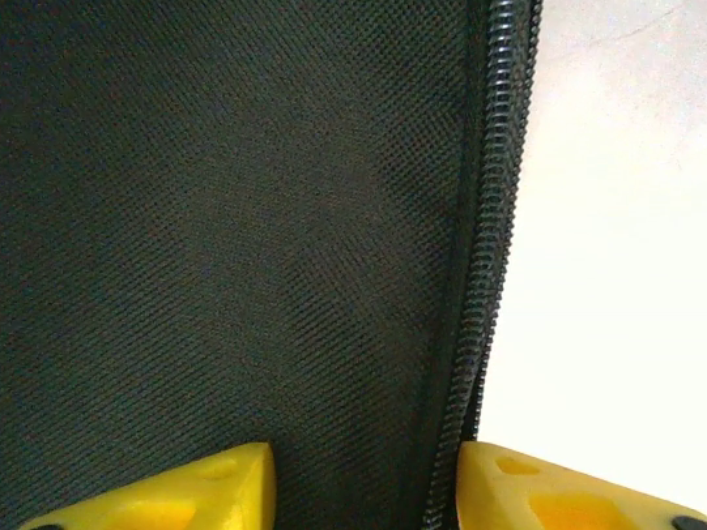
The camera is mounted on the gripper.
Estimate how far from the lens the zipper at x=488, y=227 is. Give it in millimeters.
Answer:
Somewhere near 87 millimeters.
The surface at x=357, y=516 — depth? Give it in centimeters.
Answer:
Estimated at 9.4 centimeters.
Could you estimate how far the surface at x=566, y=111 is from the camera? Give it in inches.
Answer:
6.4 inches.
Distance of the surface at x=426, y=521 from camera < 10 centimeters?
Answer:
yep
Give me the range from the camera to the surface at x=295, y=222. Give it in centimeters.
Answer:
Approximately 9.9 centimeters.
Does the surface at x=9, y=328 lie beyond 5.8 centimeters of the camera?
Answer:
yep
